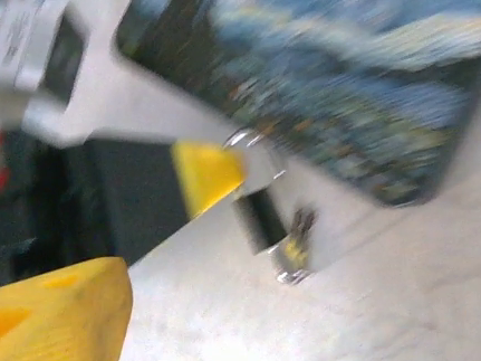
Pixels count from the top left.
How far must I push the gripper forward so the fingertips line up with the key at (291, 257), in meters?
0.114
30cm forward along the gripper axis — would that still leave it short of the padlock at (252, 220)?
No
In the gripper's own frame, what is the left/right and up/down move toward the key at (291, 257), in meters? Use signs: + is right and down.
-0.009, 0.104
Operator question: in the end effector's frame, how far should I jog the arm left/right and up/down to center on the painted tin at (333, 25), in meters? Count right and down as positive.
0.009, -0.026
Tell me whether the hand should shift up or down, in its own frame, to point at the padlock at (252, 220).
down
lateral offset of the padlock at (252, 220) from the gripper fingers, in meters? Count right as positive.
-0.029
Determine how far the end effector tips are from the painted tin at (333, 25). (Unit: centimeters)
11.3
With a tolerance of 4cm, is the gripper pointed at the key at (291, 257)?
No
